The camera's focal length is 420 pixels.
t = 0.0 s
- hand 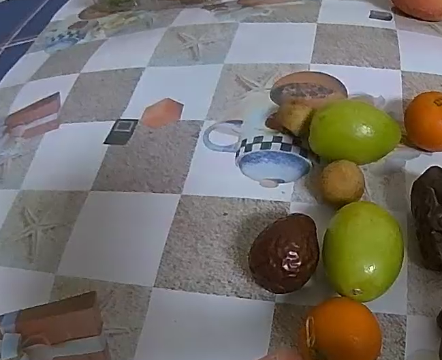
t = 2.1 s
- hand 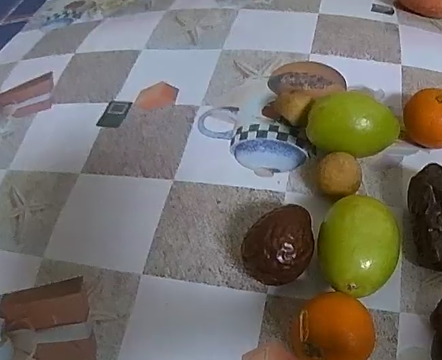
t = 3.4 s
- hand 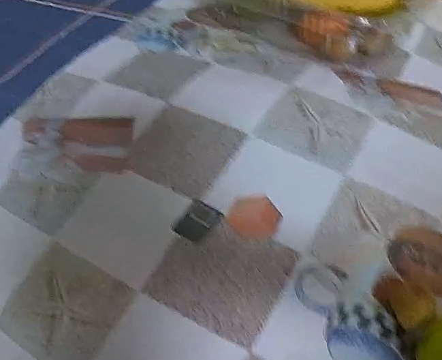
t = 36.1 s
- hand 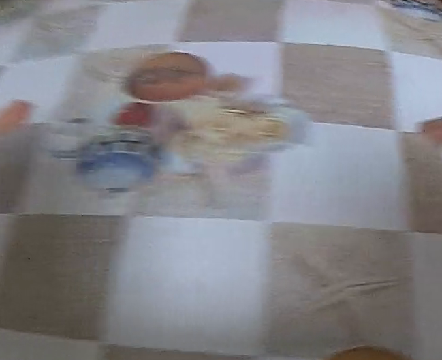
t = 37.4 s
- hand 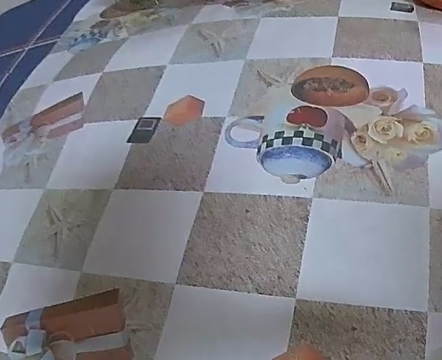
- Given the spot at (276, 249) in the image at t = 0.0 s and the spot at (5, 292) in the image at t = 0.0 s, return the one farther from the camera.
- The spot at (5, 292) in the image at t = 0.0 s
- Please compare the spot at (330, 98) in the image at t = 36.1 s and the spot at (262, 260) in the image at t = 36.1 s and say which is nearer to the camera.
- The spot at (262, 260) in the image at t = 36.1 s
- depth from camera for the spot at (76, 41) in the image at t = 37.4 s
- Approx. 43.4 cm
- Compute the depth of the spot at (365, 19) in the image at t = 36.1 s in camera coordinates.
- Approx. 26.4 cm
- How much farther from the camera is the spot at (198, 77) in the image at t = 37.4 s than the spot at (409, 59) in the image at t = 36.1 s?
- 8.6 cm
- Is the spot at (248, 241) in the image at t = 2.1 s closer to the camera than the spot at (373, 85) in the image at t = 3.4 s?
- Yes
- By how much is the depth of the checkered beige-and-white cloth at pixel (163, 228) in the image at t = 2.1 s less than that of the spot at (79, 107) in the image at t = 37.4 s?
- 11.8 cm
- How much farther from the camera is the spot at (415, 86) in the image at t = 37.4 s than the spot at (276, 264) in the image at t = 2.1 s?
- 8.2 cm
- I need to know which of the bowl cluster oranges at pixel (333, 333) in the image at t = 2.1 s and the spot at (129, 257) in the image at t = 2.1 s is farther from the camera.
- The spot at (129, 257) in the image at t = 2.1 s
